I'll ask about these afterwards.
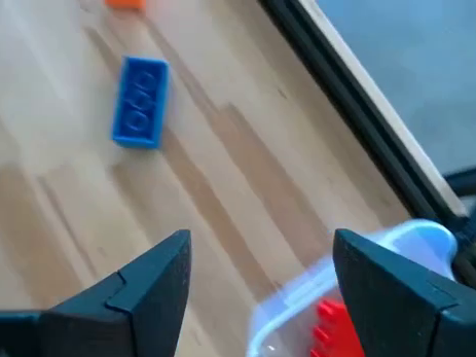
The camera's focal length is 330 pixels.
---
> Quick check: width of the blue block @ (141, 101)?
3.5 cm.
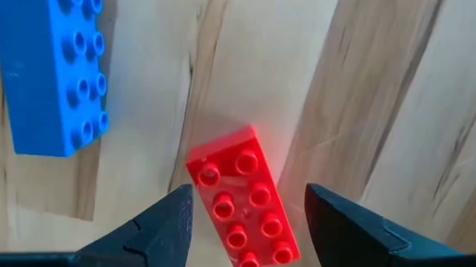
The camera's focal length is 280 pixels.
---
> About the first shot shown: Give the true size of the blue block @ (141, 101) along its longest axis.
6.8 cm.
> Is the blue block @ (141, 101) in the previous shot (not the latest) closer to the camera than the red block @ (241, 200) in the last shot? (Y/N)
N.
